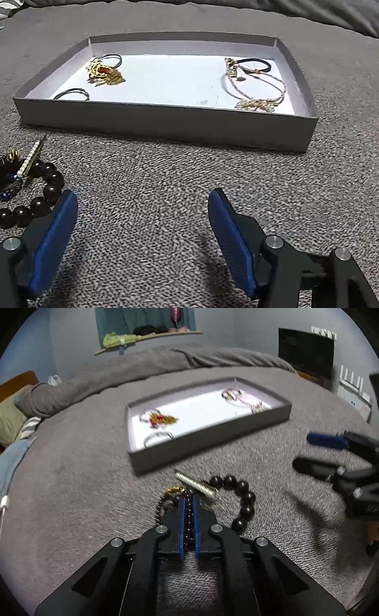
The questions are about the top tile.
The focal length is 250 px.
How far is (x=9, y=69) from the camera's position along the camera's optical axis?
33.2 centimetres

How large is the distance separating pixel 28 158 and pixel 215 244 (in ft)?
0.531

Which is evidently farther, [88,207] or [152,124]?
[152,124]

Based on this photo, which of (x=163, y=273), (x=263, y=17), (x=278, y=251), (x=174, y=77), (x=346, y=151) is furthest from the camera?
(x=263, y=17)

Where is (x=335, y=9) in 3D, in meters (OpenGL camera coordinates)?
(0.433, 0.376, -0.521)

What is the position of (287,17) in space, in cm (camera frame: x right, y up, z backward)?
(27.4, 34.2, -54.3)

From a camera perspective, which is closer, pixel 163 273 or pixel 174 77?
pixel 163 273

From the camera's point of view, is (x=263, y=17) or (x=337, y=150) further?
(x=263, y=17)

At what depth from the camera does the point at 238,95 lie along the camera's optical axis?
0.261m

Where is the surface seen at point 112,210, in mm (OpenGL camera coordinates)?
(-50, -38, -157)

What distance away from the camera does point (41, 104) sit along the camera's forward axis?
20.0 cm

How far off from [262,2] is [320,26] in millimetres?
172

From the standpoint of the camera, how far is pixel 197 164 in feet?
0.619

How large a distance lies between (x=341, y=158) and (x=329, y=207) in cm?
5.8

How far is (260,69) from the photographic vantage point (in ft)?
0.993

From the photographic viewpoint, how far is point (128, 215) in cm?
15.4

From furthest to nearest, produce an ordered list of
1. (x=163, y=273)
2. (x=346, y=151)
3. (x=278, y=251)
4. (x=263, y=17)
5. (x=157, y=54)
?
(x=263, y=17) → (x=157, y=54) → (x=346, y=151) → (x=163, y=273) → (x=278, y=251)

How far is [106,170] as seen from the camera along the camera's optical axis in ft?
0.606

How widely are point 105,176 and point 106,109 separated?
5.6 cm

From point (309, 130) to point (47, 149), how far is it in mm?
228

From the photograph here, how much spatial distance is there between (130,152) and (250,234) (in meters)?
0.137

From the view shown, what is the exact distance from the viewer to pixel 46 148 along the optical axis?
0.663 ft

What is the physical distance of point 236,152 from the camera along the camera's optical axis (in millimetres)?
197
